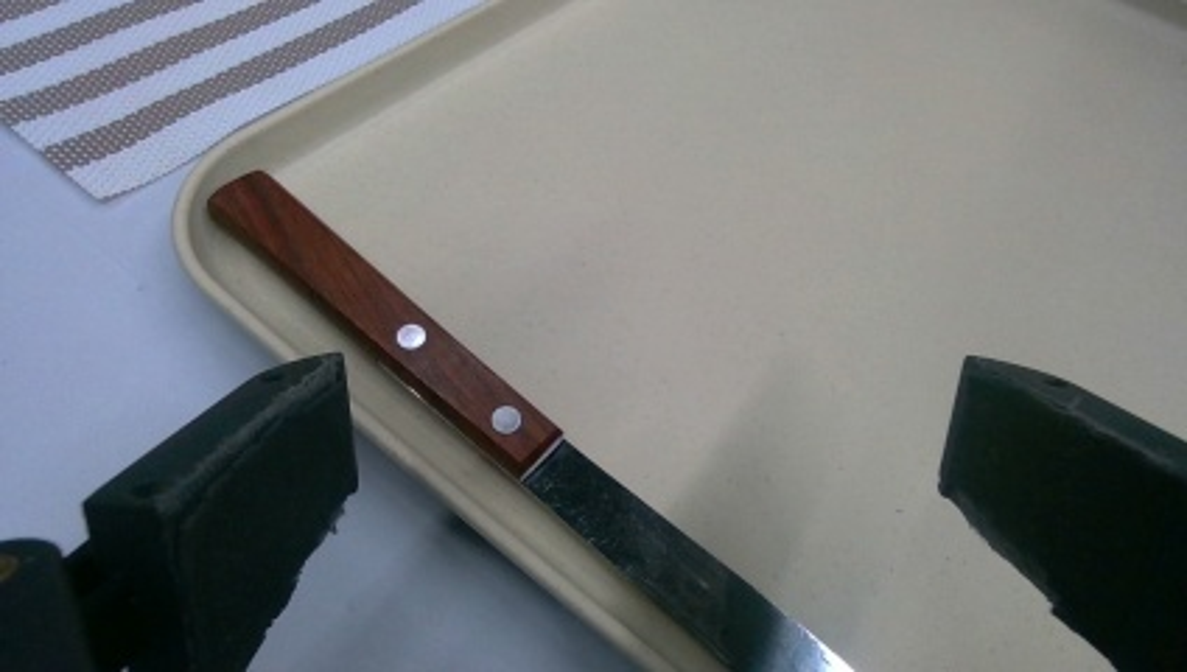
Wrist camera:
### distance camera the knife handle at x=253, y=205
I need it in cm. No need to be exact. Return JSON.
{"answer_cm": 14}

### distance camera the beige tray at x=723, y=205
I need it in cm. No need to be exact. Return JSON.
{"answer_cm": 18}

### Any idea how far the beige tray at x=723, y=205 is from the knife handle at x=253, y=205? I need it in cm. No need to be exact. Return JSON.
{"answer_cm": 12}

